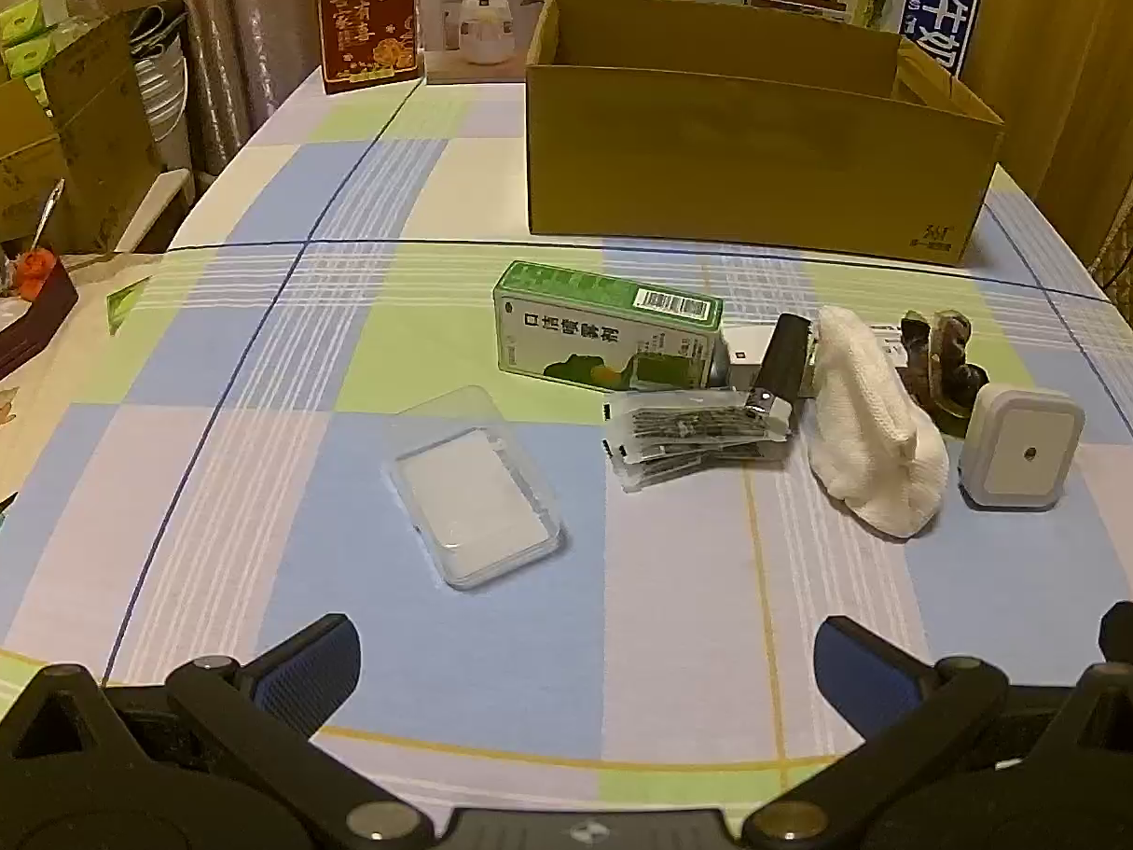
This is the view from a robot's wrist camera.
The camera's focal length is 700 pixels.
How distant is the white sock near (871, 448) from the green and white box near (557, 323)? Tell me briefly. The distance is about 16.8 cm.
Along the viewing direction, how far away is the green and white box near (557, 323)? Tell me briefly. It's roughly 35.5 cm from the lens.
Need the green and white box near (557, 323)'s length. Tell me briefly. Roughly 11.4 cm at its longest.
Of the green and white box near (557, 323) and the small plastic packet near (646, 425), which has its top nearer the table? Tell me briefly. It's the small plastic packet.
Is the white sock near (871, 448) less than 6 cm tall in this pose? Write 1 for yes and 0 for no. 0
